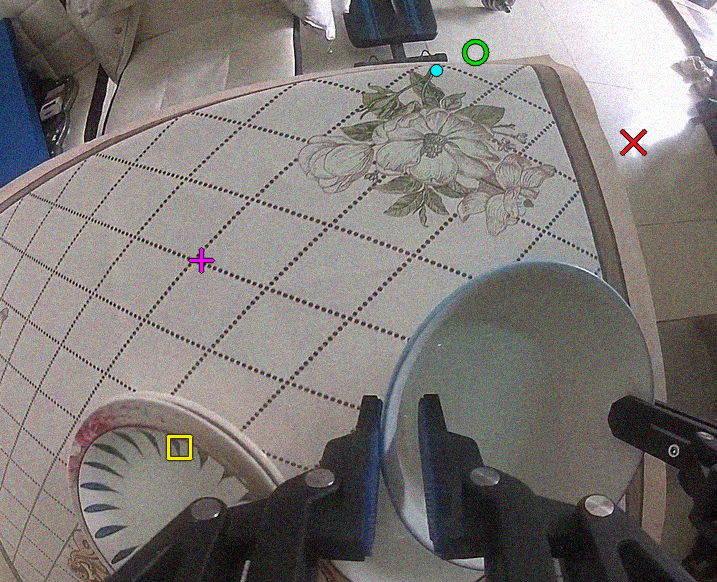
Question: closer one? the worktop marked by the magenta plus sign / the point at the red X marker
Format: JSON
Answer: {"answer": "worktop marked by the magenta plus sign"}

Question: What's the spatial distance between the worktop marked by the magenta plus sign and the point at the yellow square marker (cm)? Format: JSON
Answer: {"answer_cm": 13.6}

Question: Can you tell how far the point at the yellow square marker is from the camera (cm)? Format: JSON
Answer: {"answer_cm": 22.0}

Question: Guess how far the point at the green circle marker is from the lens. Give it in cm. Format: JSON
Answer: {"answer_cm": 106.2}

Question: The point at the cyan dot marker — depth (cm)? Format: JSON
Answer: {"answer_cm": 27.3}

